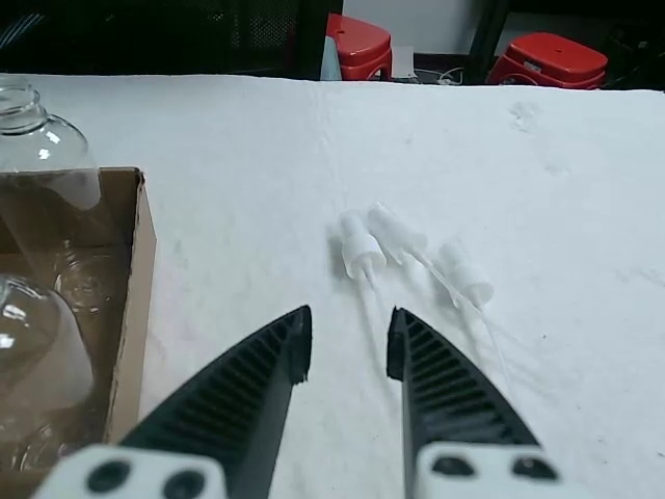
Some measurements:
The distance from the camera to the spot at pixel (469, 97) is 504mm.
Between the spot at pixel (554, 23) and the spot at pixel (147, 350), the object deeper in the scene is the spot at pixel (554, 23).
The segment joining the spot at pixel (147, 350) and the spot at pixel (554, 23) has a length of 1674mm.
